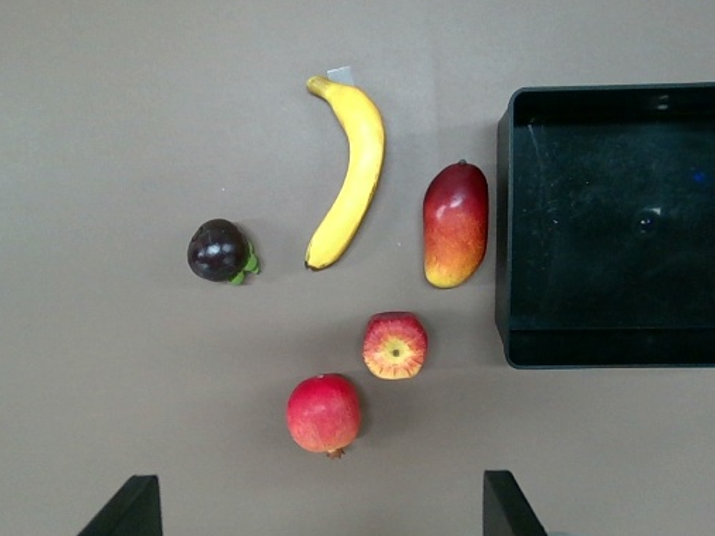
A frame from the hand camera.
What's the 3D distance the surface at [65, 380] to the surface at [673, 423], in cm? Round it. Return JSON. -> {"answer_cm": 67}
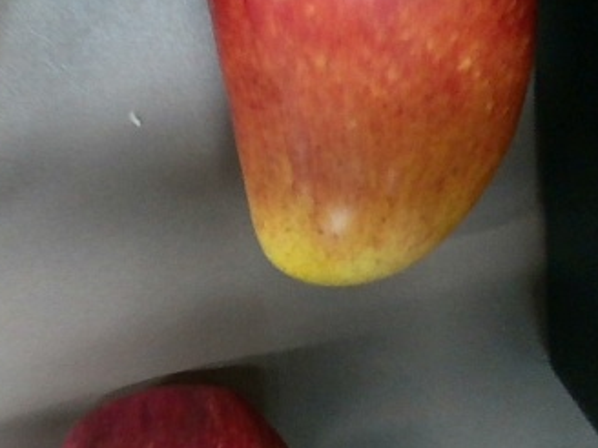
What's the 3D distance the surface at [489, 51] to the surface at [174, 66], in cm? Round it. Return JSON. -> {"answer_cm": 8}
